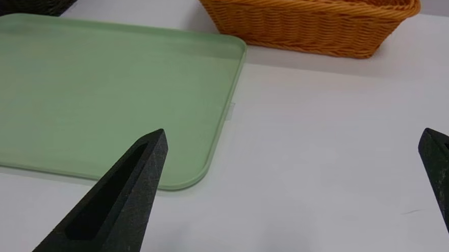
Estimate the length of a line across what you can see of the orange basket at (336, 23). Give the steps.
Actual size ~ 25.9 cm
Edge pixels: (208, 13), (416, 13)
Apparent size = 416 - 208 = 208 px
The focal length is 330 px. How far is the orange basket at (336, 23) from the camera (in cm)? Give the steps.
Distance from the camera = focal length * actual size / apparent size = 330 * 25.9 / 208 = 41.1 cm
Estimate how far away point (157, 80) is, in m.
0.416
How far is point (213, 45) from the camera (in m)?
0.472
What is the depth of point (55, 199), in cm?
30.1
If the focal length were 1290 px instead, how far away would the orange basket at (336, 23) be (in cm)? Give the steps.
Distance from the camera = focal length * actual size / apparent size = 1290 * 25.9 / 208 = 160.6 cm
